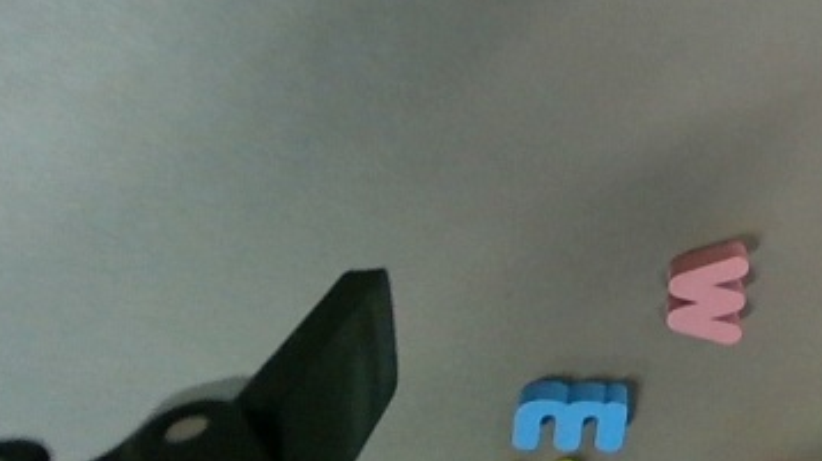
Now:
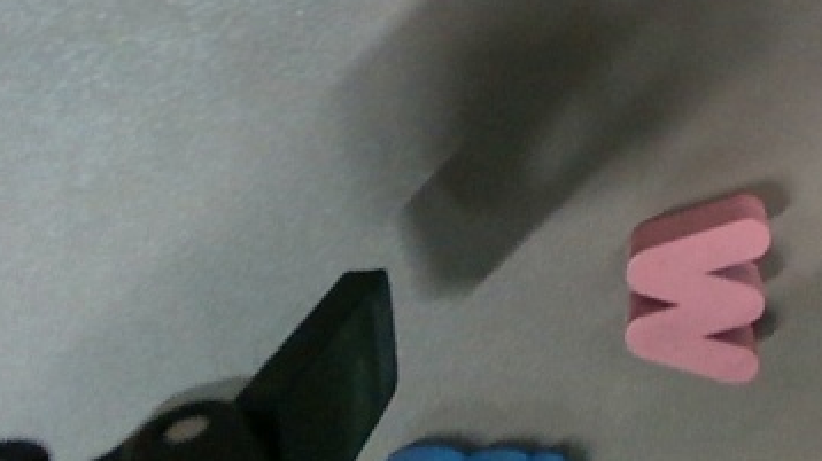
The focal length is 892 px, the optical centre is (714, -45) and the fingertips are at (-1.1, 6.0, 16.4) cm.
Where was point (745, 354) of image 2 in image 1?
[733, 327]
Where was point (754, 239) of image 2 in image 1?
[740, 267]
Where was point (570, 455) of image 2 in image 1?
[630, 385]
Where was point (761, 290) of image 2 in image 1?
[743, 292]
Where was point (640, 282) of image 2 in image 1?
[676, 290]
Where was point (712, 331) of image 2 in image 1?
[716, 316]
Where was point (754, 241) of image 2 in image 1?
[740, 268]
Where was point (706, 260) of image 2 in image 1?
[713, 278]
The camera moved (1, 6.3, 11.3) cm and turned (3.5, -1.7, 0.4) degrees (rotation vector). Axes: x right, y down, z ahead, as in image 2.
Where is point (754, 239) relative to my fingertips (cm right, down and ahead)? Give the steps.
In image 1: (740, 267)
Lens distortion: small
Without the rotation = (740, 267) rotated by (-3.5, 1.7, -0.4) degrees = (770, 330)
Parallax in y = 330 − 239 = 91 px
Pixels from centre = 330 − (-45) = 375 px
Depth = (focal length × move down − pixels from centre × move ahead) ÷ parallax = (892 × 6.3 − 375 × 11.3) ÷ 91 = (5619.6 − 4237.5) ÷ 91 = 1382.1 ÷ 91 = 15.2 cm
Right of the camera = (x − centre x) × depth ÷ focal length = (754 − 714) × 15.2 ÷ 892 = 0.7 cm
Down from the camera = (y − centre y) × depth ÷ focal length = (239 − (-45)) × 15.2 ÷ 892 = 4.8 cm
From the fingertips = (right, down, depth) − fingertips = (0.7, 4.8, 15.2) − (-1.1, 6.0, 16.4) = (1.8, -1.2, -1.2) cm
Between the fingers? maybe
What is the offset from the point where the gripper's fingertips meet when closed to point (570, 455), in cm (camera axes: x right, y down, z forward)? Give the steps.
In image 1: (630, 385)
Lens distortion: small
Without the rotation = (630, 385) rotated by (-3.5, 1.7, -0.4) degrees = (658, 454)
Parallax in x = 658 − 570 = 88 px
Pixels from centre = 658 − 714 = -56 px
Depth = (focal length × move right − pixels from centre × move ahead) ÷ parallax = (892 × 1 − (-56) × 11.3) ÷ 88 = (892 − (-632.8)) ÷ 88 = 1524.8 ÷ 88 = 17.3 cm
Right of the camera = (x − centre x) × depth ÷ focal length = (570 − 714) × 17.3 ÷ 892 = -2.8 cm
Down from the camera = (y − centre y) × depth ÷ focal length = (455 − (-45)) × 17.3 ÷ 892 = 9.7 cm
From the fingertips = (right, down, depth) − fingertips = (-2.8, 9.7, 17.3) − (-1.1, 6.0, 16.4) = (-1.7, 3.7, 0.9) cm
Between the fingers? no
